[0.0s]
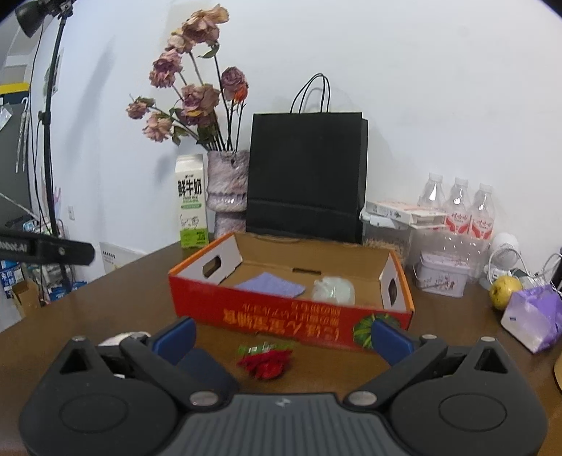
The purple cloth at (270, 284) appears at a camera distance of 47.2 centimeters.
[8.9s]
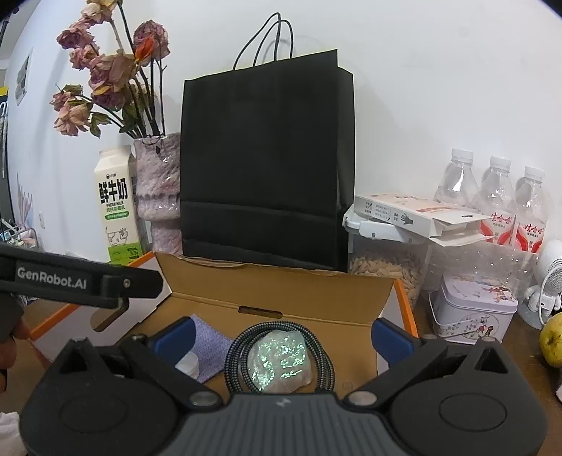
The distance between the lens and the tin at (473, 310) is 24.0 centimeters.
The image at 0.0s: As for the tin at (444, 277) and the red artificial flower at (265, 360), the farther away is the tin.
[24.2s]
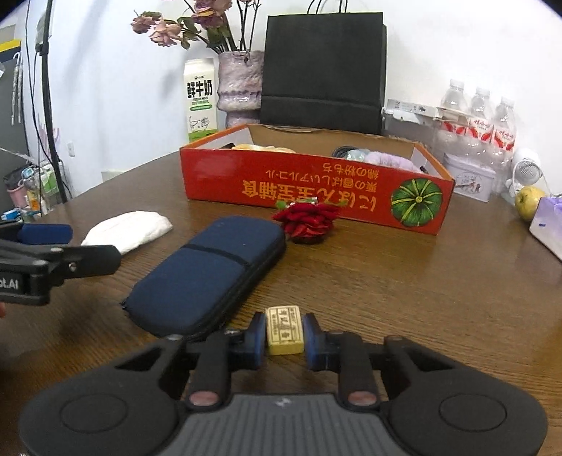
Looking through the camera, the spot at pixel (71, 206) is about 36.7 centimeters away.
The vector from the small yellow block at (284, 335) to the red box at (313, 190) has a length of 20.8 centimeters.
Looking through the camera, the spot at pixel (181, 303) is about 15.2 centimeters away.
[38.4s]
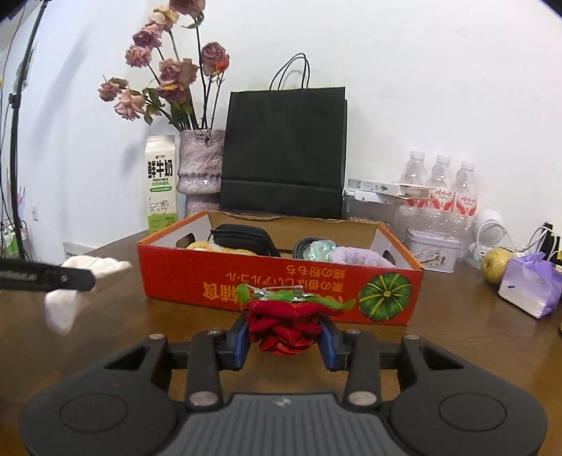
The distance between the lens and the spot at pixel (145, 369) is 6.1 centimeters.
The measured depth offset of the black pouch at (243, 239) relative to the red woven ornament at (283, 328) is 19.7 centimeters.
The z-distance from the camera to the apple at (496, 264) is 36.7 centimeters.
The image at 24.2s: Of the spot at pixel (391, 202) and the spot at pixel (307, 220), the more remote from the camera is the spot at pixel (391, 202).
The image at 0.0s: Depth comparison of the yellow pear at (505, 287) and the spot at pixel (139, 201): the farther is the spot at pixel (139, 201).
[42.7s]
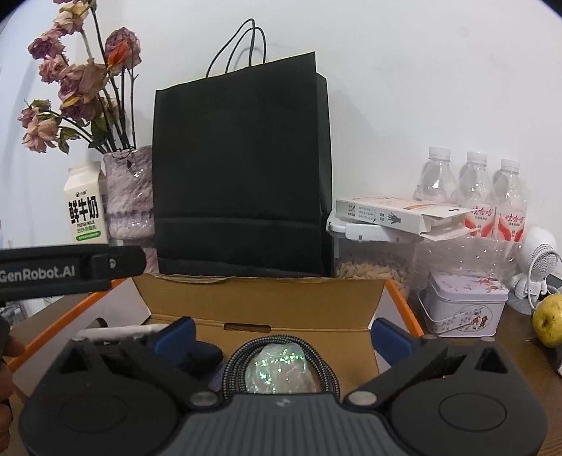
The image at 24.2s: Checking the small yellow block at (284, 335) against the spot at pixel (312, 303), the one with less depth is the small yellow block at (284, 335).
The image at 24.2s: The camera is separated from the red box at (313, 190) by 29.6 centimeters.
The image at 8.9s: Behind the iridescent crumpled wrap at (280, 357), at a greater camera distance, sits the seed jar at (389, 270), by 11.4 centimeters.
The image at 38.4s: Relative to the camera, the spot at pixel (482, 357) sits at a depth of 20.3 centimeters.
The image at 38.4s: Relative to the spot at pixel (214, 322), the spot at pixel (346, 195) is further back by 23.1 centimeters.
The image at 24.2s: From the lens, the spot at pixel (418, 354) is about 7.1 centimeters away.
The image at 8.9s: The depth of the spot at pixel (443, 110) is 31.6 centimeters.
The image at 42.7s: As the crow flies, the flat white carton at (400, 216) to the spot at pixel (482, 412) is 23.8 centimeters.
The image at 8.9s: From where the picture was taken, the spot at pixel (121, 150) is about 43.6 centimeters away.
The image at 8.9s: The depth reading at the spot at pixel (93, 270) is 10.9 centimeters.
